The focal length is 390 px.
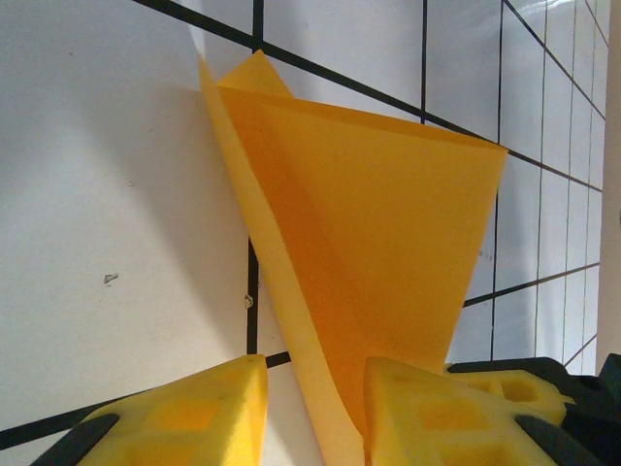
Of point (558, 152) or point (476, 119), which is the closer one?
point (476, 119)

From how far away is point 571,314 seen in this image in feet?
1.40

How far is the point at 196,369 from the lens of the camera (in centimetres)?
10.7

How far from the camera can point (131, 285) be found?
9.4 cm

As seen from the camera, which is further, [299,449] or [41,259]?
[299,449]

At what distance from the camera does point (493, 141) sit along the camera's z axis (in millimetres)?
250

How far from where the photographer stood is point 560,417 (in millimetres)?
117

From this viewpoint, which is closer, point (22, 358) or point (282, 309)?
point (22, 358)

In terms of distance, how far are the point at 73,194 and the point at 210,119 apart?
4.1 centimetres

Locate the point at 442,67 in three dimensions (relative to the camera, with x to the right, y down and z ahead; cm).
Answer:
(7.1, -8.8, 20.0)

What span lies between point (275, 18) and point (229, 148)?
49mm

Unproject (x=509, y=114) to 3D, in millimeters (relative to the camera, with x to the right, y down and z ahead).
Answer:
(143, -86, 271)

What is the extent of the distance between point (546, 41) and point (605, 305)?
422 millimetres

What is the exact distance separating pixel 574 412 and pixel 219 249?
0.12 metres

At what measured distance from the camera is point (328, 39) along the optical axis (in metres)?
0.14

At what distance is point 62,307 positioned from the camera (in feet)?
0.28

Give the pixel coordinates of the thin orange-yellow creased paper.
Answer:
[388, 243]

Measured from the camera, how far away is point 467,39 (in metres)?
0.22
